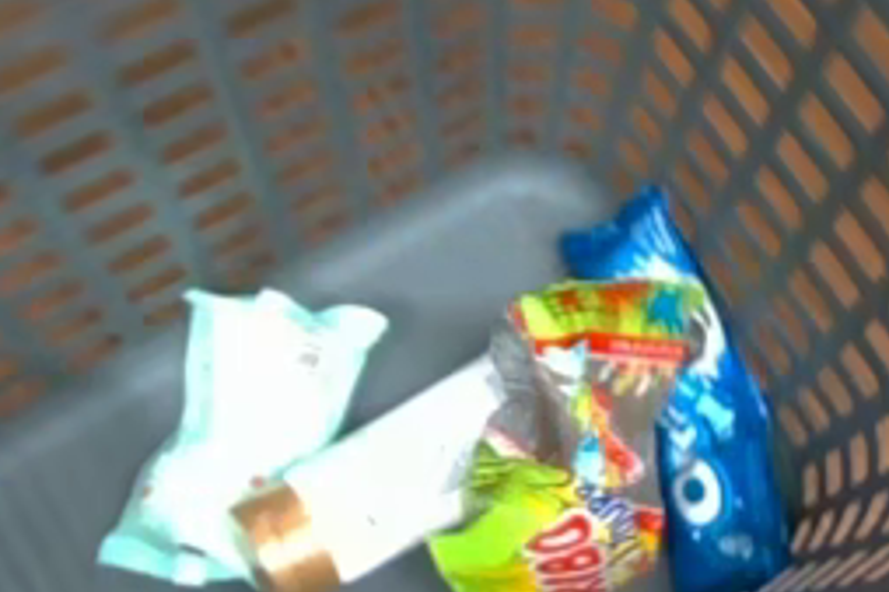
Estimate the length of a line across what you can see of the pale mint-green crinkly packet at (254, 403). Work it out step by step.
Real size ~ 12.2 cm
Edges: (191, 584), (290, 304)
Apparent size = sqrt((290 - 191)**2 + (584 - 304)**2) = 297 px
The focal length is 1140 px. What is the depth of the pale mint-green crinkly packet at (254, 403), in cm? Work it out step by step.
Depth = focal length * real size / apparent size = 1140 * 12.2 / 297 = 46.8 cm
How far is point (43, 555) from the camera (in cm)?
46.8
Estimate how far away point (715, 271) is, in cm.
48.9
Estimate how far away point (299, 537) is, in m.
0.427
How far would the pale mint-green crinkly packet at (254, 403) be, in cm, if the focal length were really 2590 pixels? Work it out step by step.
Depth = focal length * real size / apparent size = 2590 * 12.2 / 297 = 106.4 cm
